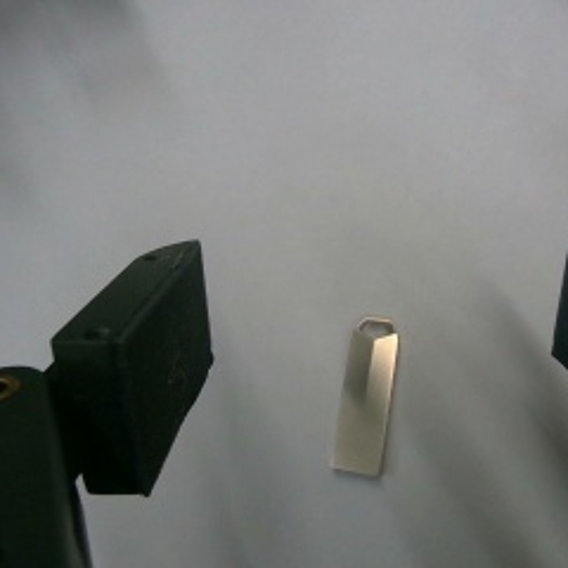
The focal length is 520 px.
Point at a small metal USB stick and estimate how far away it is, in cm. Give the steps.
Location: (368, 396)
Endpoints: (356, 472), (377, 317)
Size in pixels = √((377 - 356)² + (472 - 317)²) = 156 px
Physical size ≈ 3.9 cm
Distance from the camera = focal length · physical size / size in pixels = 520 · 3.9 / 156 = 13.0 cm
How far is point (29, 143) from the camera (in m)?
0.187
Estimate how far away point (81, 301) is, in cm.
15.9
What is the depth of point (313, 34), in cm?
17.5
